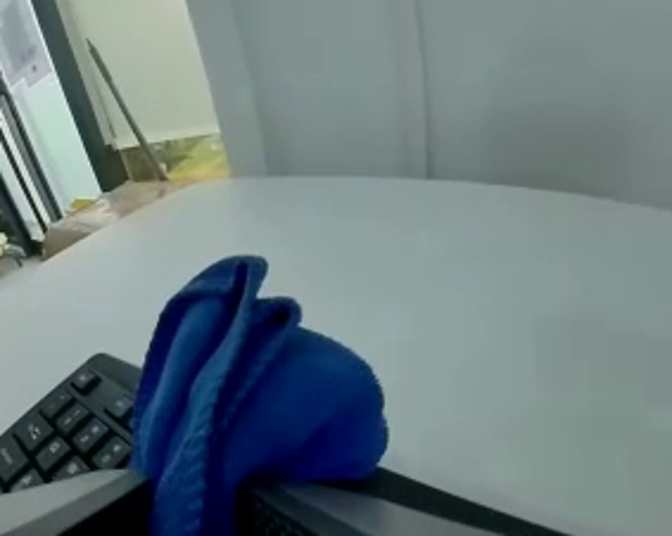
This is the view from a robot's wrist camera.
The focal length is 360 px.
**Which is at less depth: pixel [400, 340] or pixel [350, 281]?**
pixel [400, 340]

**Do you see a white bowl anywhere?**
no

**camera to pixel [257, 145] distance pls
In centimetres, please.**
64.7 centimeters

**Where in the image do you see the blue cloth, and how far from the camera (in centimetres)?**
[233, 399], 9.5 centimeters

